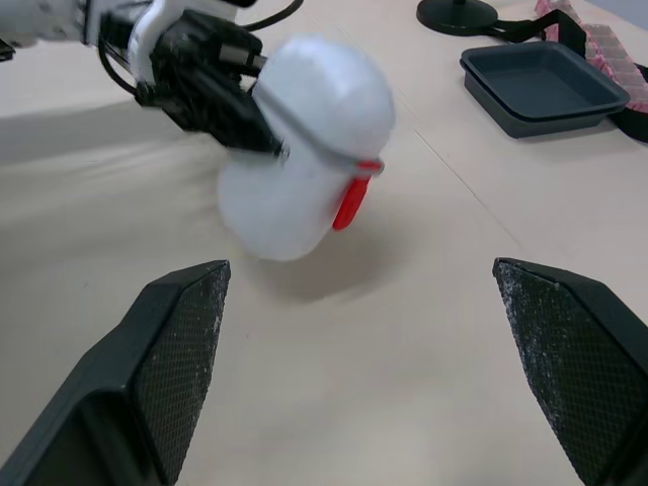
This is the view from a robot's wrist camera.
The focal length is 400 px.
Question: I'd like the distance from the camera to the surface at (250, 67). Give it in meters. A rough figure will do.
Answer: Approx. 0.24 m

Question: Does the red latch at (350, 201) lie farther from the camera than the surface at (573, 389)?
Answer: Yes

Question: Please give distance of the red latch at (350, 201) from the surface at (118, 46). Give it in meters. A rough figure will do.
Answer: Approx. 0.19 m

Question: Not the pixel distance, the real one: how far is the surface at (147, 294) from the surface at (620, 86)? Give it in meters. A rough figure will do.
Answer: Approx. 0.55 m

